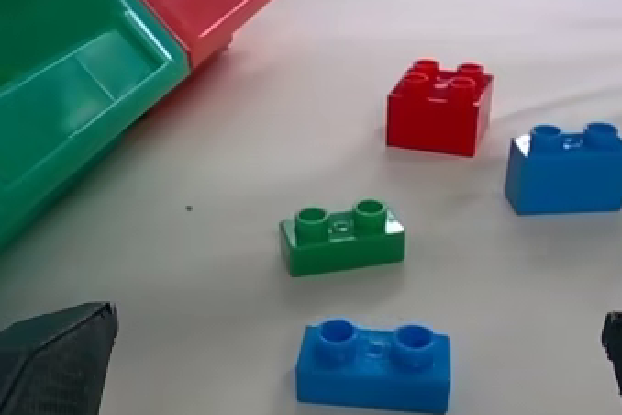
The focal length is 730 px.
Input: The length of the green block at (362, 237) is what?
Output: 1.3 in
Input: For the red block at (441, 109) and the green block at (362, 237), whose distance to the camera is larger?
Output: The red block
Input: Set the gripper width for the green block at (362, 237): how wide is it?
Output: 0.6 in
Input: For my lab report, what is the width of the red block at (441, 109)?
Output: 1.4 in
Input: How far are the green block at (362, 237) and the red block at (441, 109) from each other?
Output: 3.1 in
